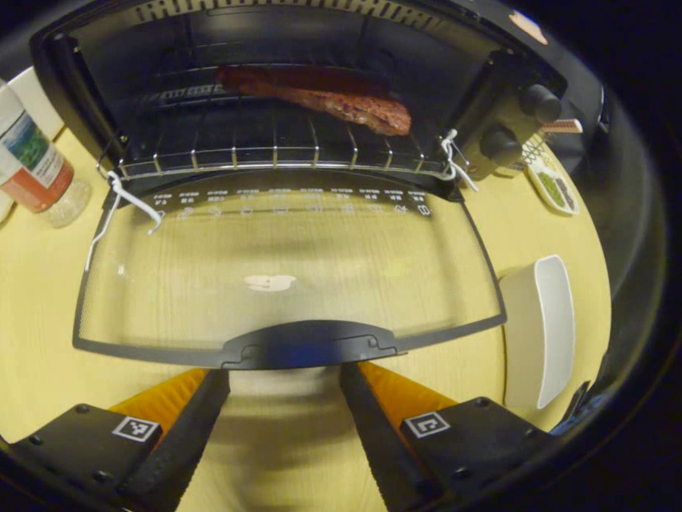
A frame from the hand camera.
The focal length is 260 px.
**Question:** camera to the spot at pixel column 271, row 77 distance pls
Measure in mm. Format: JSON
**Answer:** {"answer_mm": 127}

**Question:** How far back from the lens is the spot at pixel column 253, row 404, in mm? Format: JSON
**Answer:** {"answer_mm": 124}

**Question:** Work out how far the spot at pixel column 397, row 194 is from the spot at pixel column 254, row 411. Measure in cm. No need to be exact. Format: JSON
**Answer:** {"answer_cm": 21}

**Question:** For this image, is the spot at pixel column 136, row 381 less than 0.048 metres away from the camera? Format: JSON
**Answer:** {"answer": false}

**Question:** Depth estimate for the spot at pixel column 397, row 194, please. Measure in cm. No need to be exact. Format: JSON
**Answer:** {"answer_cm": 21}

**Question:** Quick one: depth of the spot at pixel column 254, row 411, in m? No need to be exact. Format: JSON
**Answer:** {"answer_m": 0.12}

